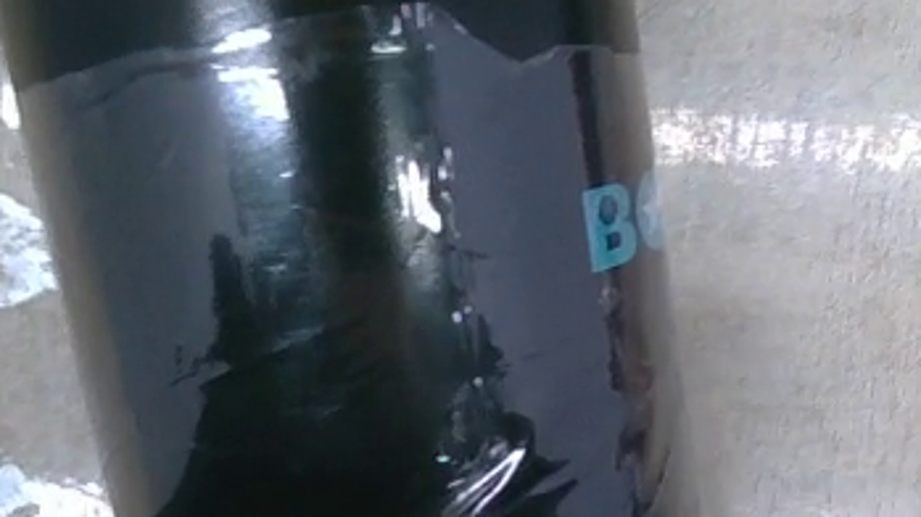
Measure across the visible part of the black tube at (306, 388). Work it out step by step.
Actual size ≈ 5.9 cm
Opposite edges: (95, 416), (671, 340)
Size in pixels = √((671 - 95)² + (416 - 340)²) = 581 px
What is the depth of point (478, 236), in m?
0.090
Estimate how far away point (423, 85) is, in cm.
8.5
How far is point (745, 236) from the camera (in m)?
0.150
